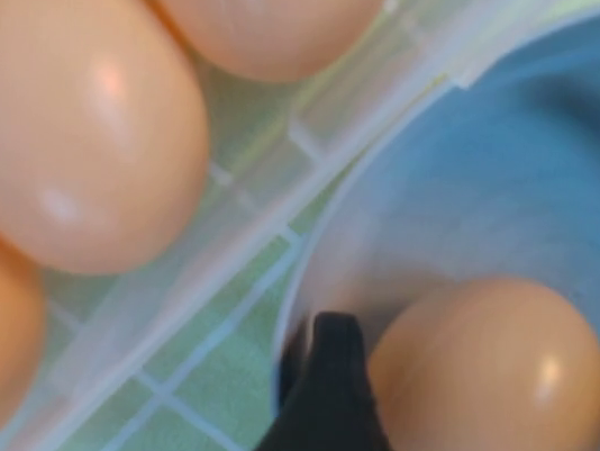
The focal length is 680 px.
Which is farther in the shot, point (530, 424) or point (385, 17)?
point (385, 17)

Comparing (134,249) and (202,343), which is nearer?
(134,249)

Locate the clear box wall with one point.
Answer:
(260, 209)

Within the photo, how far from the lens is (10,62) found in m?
0.106

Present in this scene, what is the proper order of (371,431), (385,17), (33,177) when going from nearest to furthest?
1. (371,431)
2. (33,177)
3. (385,17)

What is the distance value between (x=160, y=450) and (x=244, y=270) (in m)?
0.052

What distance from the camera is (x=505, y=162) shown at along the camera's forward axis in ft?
0.497

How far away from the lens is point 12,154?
10.9 cm

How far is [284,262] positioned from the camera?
16.0 cm

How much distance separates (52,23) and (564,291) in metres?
0.121

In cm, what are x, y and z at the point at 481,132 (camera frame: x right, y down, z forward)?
(3.9, -2.0, 14.9)

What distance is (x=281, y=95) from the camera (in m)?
0.150

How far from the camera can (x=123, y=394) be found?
16.9 centimetres

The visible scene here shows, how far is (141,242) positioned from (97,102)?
1.06 inches

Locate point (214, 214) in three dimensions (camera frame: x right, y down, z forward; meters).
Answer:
(-0.020, -0.003, 0.157)

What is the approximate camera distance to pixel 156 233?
0.123 metres

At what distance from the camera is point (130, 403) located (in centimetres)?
17.0

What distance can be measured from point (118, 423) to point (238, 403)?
31 millimetres
